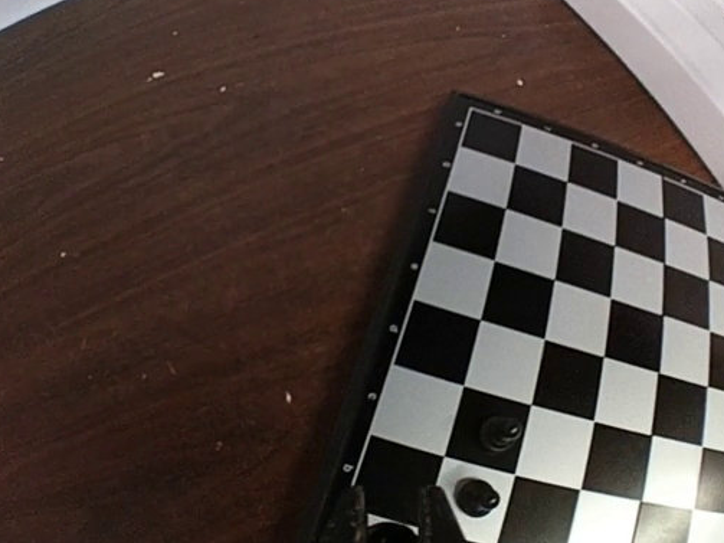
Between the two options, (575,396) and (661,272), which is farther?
(661,272)

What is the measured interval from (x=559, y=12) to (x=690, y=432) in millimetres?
342

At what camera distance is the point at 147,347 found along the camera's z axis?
0.220 m

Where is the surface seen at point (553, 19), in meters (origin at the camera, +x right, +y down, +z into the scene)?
(0.157, -0.209, 0.343)

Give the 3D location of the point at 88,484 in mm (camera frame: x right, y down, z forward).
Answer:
(-129, 100, 190)

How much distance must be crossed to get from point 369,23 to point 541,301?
0.239 meters

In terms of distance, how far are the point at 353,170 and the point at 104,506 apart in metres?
0.217

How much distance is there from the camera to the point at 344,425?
0.632 ft

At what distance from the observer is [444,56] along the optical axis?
0.313m

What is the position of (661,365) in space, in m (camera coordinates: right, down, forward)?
(0.146, 0.047, 0.204)

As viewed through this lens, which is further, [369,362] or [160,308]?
[160,308]

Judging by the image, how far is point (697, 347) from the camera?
20.8 centimetres

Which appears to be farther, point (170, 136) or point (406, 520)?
point (170, 136)

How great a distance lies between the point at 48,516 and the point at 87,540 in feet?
0.080

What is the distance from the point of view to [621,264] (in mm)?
228

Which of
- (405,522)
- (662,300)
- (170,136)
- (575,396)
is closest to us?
(405,522)

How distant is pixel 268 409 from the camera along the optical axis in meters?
0.210

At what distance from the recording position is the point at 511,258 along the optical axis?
227 millimetres

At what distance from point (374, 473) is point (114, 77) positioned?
0.309 metres

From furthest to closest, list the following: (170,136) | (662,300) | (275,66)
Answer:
(275,66) → (170,136) → (662,300)

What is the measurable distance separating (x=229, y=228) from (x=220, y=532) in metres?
0.150

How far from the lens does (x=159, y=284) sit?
9.22 inches

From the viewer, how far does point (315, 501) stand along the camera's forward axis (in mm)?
179
